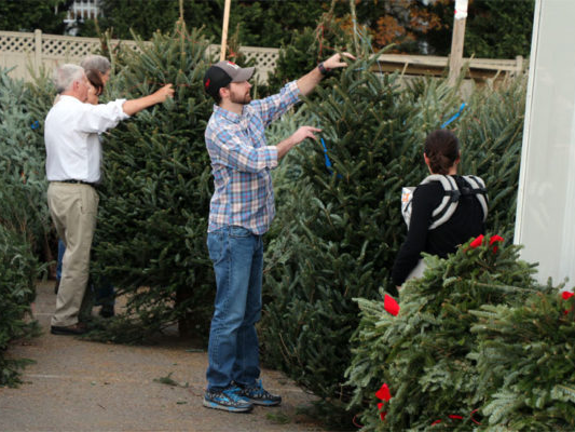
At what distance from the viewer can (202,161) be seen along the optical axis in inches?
472

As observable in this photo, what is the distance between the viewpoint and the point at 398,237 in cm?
850

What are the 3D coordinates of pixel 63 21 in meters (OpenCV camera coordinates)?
(-6.01, -5.21, 45.07)

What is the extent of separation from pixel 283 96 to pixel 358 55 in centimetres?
127

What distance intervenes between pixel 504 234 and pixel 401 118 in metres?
0.87

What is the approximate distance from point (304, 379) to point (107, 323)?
465 centimetres

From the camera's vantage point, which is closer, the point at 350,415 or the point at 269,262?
the point at 350,415

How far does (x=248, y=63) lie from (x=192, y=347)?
2.74 meters

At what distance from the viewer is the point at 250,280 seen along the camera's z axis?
9792 millimetres

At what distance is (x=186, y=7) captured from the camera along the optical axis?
138 ft

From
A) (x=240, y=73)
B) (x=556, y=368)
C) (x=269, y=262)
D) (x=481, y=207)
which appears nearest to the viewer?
(x=556, y=368)

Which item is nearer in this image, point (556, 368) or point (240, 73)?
point (556, 368)

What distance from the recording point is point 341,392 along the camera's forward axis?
8.61 m

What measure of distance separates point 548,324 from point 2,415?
455 cm

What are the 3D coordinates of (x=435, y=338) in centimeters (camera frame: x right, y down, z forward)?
(50, 42, 571)

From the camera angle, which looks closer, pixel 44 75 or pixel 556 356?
pixel 556 356

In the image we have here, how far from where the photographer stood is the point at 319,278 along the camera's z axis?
27.8 ft

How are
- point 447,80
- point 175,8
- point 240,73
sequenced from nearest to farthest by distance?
point 240,73 < point 447,80 < point 175,8

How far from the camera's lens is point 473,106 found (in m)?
10.5

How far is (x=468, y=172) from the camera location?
8.62 metres

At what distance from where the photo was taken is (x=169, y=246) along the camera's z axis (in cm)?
1176

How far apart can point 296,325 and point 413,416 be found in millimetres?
2749

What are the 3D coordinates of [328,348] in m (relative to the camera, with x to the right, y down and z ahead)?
(0.20, 0.66, 8.40)
